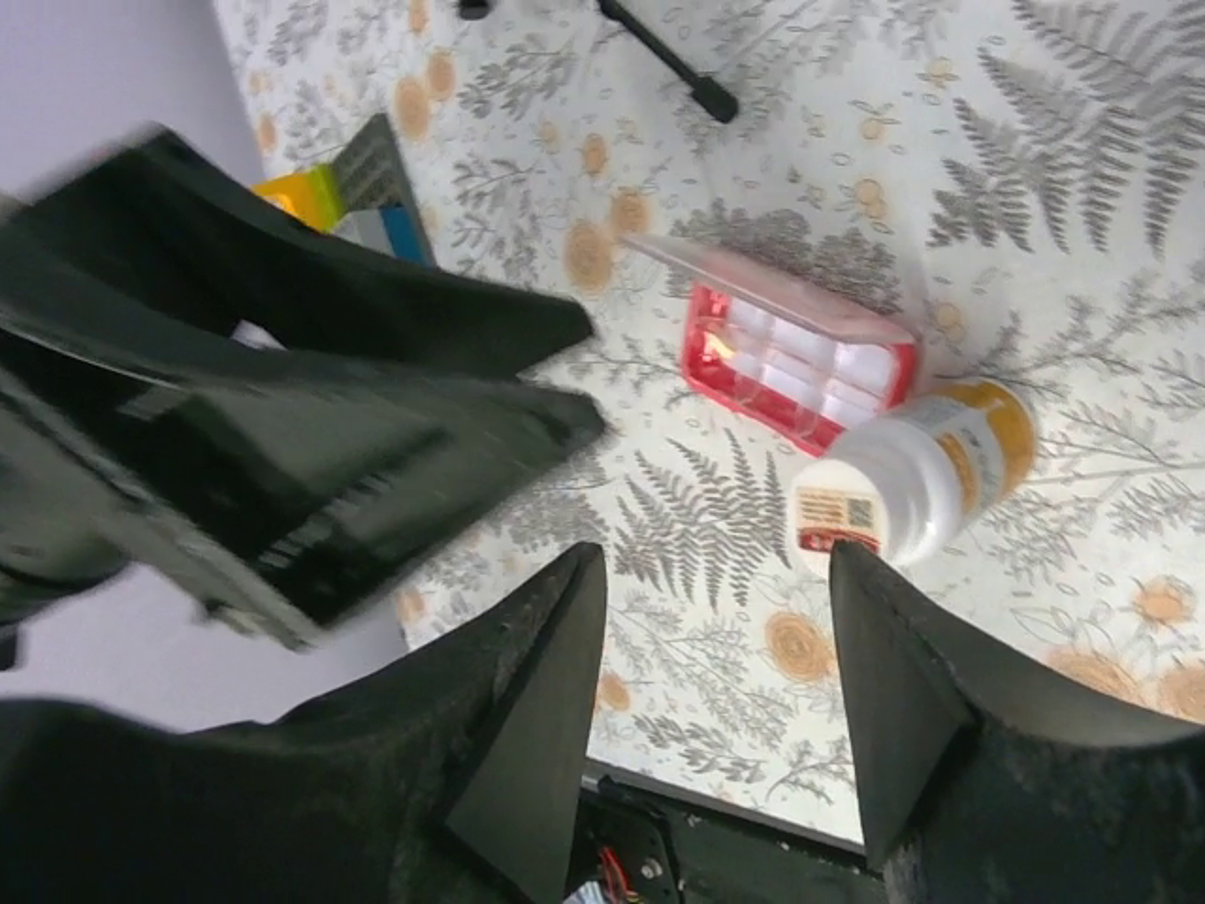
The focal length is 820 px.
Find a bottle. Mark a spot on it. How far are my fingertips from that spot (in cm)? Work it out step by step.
Where the fingertips would meet: pixel (716, 561), depth ~ 14.9 cm
Bottle: pixel (932, 462), depth ~ 25.5 cm
Forward = object depth - fingertip depth = 25.5 - 14.9 = 10.6 cm
Right of the fingertips ~ 6.7 cm
Down from the fingertips ~ -1.8 cm
Straight-line distance = sqrt(forward**2 + right**2 + down**2) = sqrt(10.6**2 + 6.7**2 + (-1.8)**2) = 12.7 cm
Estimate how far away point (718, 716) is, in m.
0.485
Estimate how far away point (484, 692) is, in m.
0.082
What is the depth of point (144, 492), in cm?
15.5
